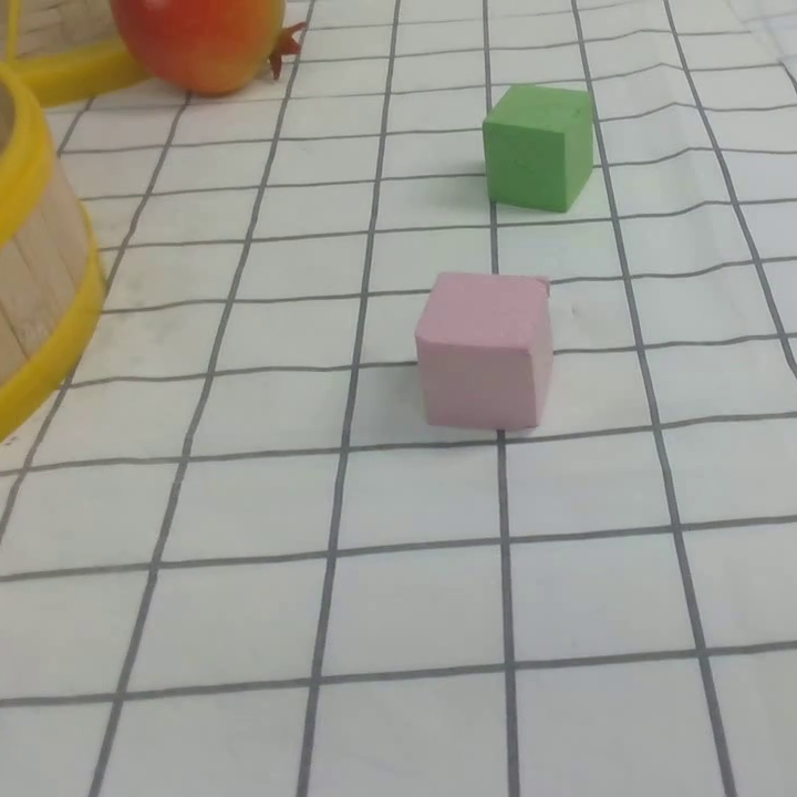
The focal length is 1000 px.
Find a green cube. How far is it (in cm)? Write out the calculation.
Location: (540, 117)
Edge pixels: (537, 86), (537, 208)
Size in pixels = 208 − 86 = 122 px
True size ≈ 4.6 cm
Depth = focal length × true size / size in pixels = 1000 × 4.6 / 122 = 37.7 cm
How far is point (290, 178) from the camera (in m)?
0.425
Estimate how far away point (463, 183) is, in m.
0.416
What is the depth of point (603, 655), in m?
0.248
